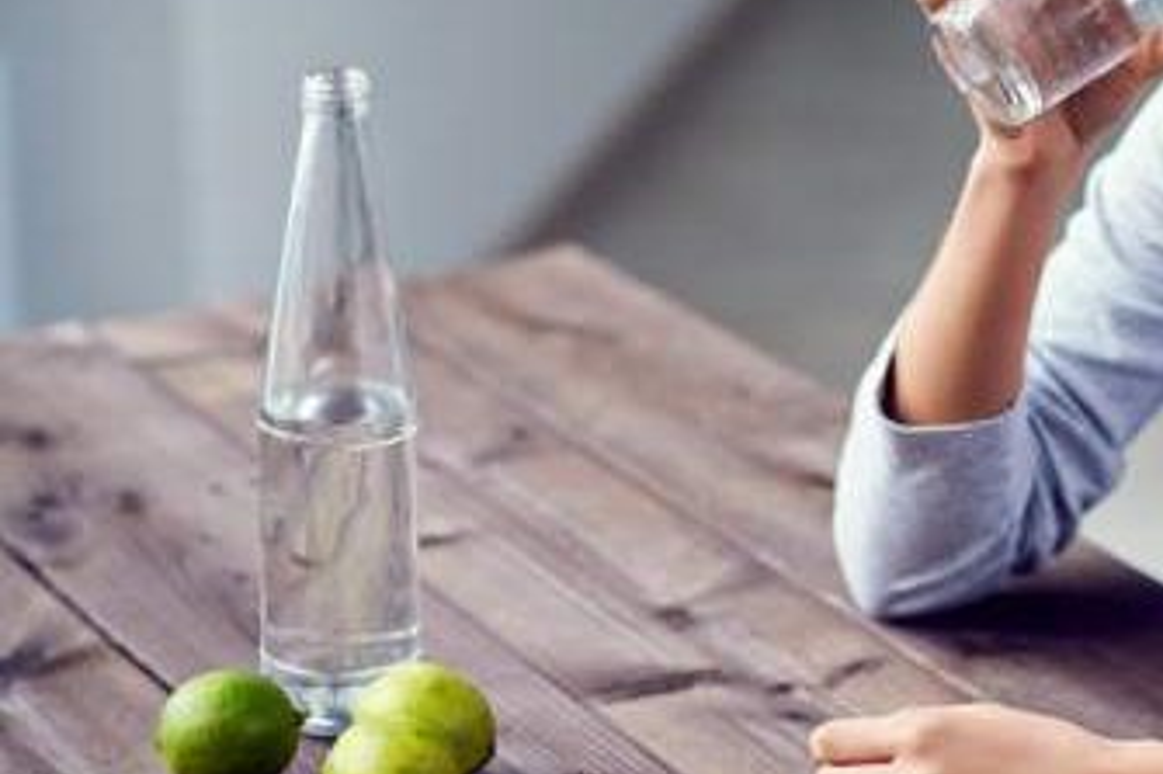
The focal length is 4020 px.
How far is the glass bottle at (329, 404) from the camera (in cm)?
169.3
